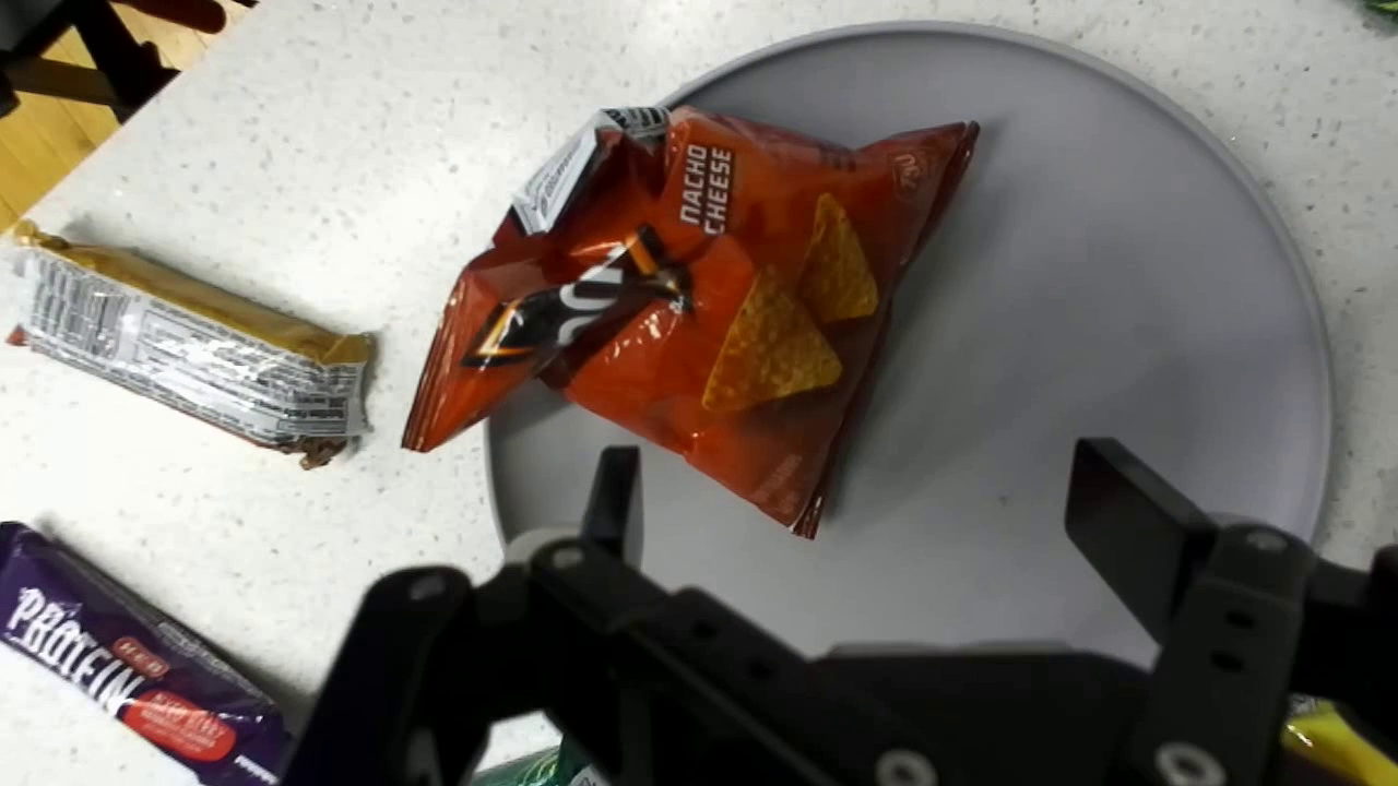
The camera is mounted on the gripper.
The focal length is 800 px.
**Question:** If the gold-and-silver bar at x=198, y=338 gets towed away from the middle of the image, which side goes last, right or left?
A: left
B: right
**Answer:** B

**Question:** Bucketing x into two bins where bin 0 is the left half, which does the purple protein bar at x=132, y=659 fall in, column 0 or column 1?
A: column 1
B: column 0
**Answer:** B

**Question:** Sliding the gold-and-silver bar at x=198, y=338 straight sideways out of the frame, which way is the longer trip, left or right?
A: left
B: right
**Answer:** B

